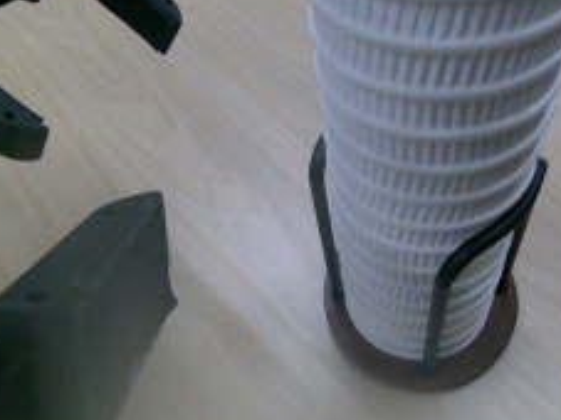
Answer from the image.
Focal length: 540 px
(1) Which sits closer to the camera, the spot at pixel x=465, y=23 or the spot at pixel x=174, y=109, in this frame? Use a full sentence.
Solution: Between the spot at pixel x=465, y=23 and the spot at pixel x=174, y=109, the one more in the foreground is the spot at pixel x=465, y=23.
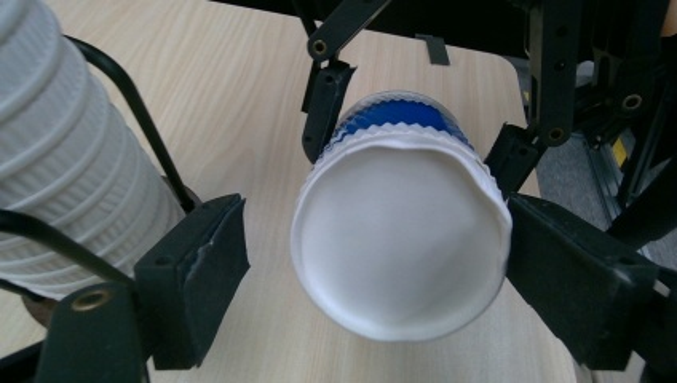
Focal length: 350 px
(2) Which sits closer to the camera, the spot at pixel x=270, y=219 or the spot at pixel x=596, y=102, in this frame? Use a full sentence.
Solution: Between the spot at pixel x=270, y=219 and the spot at pixel x=596, y=102, the one more in the foreground is the spot at pixel x=596, y=102.
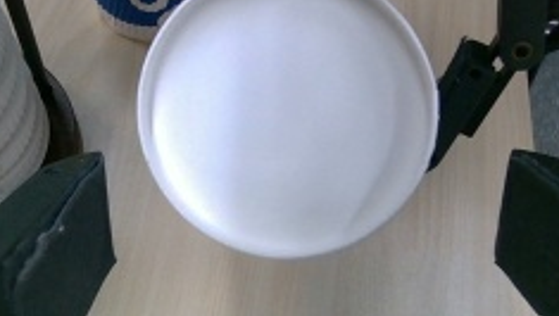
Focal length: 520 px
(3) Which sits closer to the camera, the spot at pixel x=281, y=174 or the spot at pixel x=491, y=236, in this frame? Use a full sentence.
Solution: Between the spot at pixel x=281, y=174 and the spot at pixel x=491, y=236, the one more in the foreground is the spot at pixel x=281, y=174.
